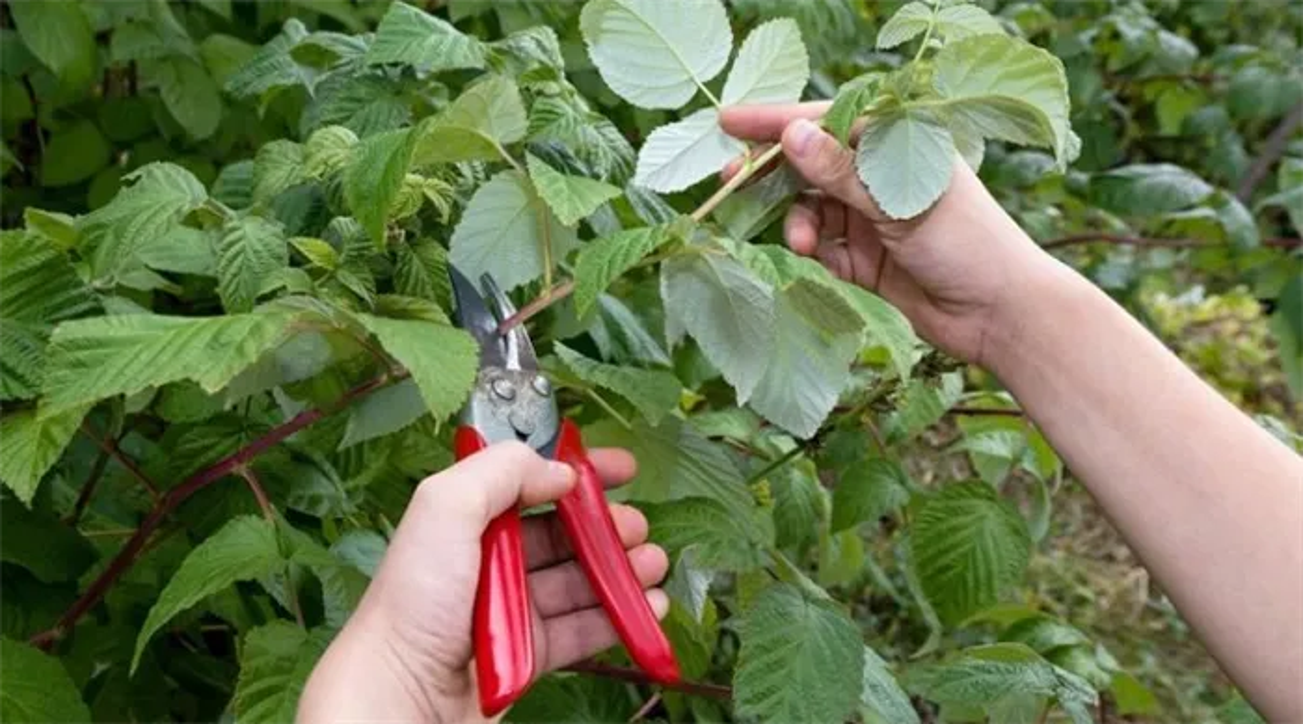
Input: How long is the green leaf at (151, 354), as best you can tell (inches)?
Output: 4
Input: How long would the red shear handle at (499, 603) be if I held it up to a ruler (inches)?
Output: 5
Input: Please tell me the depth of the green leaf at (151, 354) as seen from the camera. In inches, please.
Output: 37
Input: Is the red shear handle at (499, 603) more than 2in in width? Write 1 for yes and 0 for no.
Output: 0
